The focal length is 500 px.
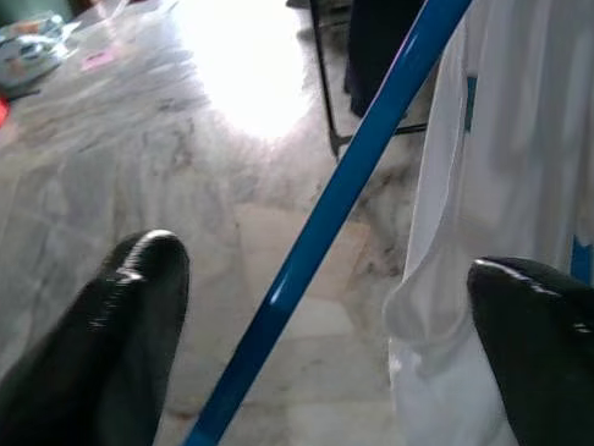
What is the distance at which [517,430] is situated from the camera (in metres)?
0.084

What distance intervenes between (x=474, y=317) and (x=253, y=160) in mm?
1230

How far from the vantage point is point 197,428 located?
12.6cm

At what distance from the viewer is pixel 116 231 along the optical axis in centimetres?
120.6

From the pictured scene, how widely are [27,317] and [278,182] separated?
25.07 inches

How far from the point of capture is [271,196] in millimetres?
1197

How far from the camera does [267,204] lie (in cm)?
117.7

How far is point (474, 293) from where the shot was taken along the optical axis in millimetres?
100

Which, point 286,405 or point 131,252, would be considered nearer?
point 131,252

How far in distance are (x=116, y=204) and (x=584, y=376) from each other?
51.84 inches

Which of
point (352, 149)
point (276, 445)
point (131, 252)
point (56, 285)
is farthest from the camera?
point (56, 285)

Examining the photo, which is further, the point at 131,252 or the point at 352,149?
the point at 352,149

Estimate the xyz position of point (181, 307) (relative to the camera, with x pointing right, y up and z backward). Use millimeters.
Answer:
(-22, -16, -96)

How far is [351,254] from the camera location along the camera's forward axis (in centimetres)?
103.2

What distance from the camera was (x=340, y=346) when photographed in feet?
2.922

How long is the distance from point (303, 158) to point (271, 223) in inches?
9.36

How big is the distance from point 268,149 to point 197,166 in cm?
19.5

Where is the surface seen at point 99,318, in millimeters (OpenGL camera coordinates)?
(-27, -13, -67)

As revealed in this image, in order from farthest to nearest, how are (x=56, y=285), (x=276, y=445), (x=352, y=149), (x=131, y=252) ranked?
(x=56, y=285), (x=276, y=445), (x=352, y=149), (x=131, y=252)

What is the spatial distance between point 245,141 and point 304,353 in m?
0.692

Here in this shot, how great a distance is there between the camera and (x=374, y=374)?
2.778 ft

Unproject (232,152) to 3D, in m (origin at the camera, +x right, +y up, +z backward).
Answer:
(-0.174, 0.191, -1.354)
